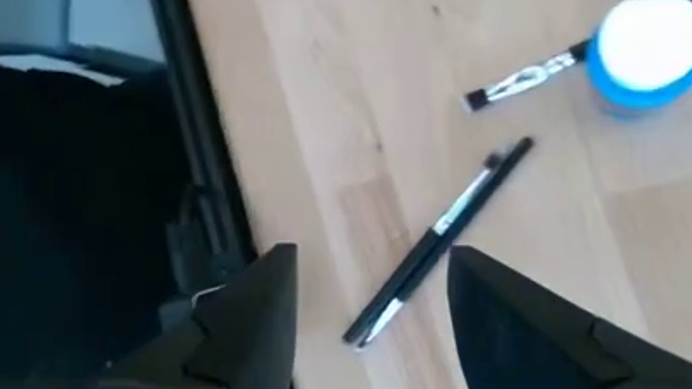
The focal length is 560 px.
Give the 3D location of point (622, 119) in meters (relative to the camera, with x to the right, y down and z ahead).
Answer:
(0.123, -0.034, 0.250)

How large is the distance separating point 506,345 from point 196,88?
0.974 ft

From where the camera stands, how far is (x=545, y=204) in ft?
0.873

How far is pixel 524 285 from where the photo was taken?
0.088 metres

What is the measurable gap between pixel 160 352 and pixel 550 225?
23.3cm

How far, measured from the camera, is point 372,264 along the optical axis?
0.996ft

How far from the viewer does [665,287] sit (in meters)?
0.248

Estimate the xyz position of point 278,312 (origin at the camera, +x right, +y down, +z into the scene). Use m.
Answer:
(-0.010, 0.017, 0.082)

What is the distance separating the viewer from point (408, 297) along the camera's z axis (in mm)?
295

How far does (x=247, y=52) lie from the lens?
1.081ft

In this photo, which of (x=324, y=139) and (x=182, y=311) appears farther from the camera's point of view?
(x=324, y=139)

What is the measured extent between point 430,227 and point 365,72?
0.294 feet

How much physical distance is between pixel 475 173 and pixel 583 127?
2.10 inches

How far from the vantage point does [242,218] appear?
13.29 inches

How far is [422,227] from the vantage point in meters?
0.291

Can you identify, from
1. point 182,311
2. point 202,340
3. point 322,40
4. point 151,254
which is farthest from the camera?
point 151,254

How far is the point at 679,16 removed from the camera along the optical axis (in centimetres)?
15.5

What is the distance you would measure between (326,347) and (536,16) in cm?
20.6

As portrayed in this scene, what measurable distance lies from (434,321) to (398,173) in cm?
7.8

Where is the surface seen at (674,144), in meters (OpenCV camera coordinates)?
(0.142, -0.022, 0.243)

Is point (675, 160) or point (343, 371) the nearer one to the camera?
point (675, 160)

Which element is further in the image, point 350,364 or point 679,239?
point 350,364

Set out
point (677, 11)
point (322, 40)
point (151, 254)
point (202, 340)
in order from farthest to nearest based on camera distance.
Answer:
point (151, 254)
point (322, 40)
point (677, 11)
point (202, 340)
